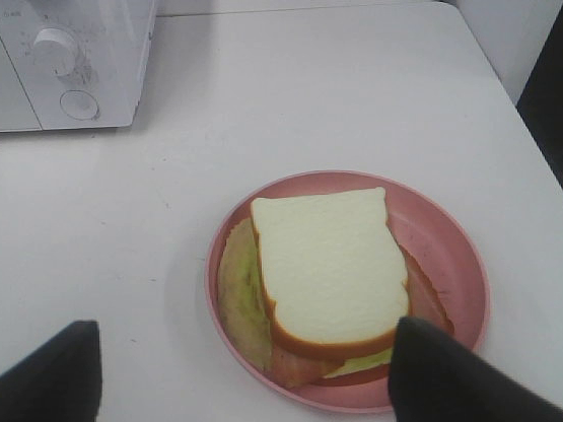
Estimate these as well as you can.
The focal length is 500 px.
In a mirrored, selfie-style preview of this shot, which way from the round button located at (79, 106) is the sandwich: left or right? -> Left
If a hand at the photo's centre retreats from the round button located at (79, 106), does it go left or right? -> Right
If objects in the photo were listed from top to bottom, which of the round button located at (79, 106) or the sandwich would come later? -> The sandwich
